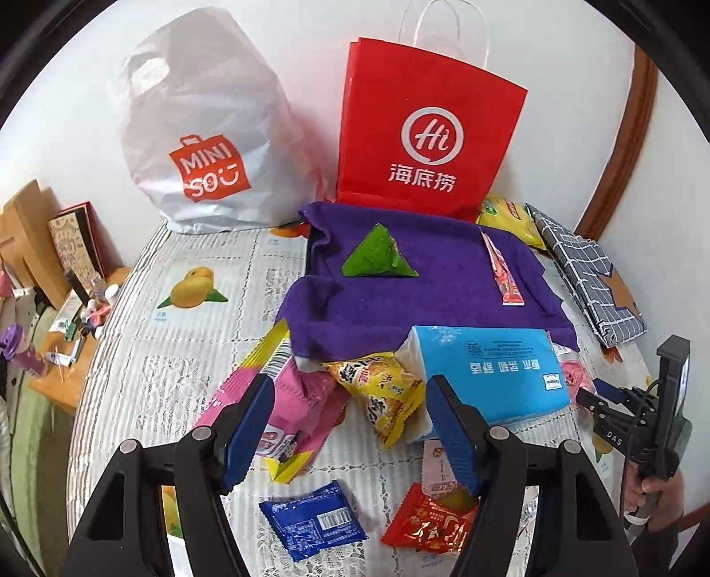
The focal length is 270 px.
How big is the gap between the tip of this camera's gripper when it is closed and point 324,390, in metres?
0.065

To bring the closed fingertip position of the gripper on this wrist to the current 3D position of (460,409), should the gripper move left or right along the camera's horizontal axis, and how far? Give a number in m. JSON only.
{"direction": "right", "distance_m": 0.039}

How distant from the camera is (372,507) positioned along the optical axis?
167 millimetres

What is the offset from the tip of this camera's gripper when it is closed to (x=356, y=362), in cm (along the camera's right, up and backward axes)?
(0.5, -0.8, -8.1)

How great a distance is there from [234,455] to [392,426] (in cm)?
14.6

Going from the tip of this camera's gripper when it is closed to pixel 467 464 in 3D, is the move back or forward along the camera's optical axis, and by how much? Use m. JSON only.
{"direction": "back", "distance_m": 0.063}

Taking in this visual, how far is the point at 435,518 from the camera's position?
0.144 m

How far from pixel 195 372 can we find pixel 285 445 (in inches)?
4.72

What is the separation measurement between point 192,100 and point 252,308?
0.758ft

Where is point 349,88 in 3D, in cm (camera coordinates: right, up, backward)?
(-0.1, 25.8, -24.4)

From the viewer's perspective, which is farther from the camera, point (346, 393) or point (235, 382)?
point (346, 393)

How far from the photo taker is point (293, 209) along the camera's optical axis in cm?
34.9

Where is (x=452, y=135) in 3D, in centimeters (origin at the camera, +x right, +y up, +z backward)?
(13.4, 22.5, -28.5)

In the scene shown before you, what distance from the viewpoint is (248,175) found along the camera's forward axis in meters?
0.278

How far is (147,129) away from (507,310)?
491mm

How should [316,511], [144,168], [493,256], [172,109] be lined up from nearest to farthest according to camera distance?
[316,511] → [172,109] → [144,168] → [493,256]

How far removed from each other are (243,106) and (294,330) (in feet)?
0.775

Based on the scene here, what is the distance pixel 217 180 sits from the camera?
0.276 meters

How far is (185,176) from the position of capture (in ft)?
0.876

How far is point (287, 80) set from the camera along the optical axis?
303 millimetres

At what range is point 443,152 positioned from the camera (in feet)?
0.999

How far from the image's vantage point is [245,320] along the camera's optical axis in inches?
10.27

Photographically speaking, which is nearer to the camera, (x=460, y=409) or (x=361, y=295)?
(x=460, y=409)

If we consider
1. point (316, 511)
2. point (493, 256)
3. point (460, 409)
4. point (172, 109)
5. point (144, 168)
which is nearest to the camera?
point (460, 409)

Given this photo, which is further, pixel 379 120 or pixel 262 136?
pixel 379 120

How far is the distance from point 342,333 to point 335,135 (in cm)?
34.5

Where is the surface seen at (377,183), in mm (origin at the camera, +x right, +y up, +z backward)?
(38, 173, -348)
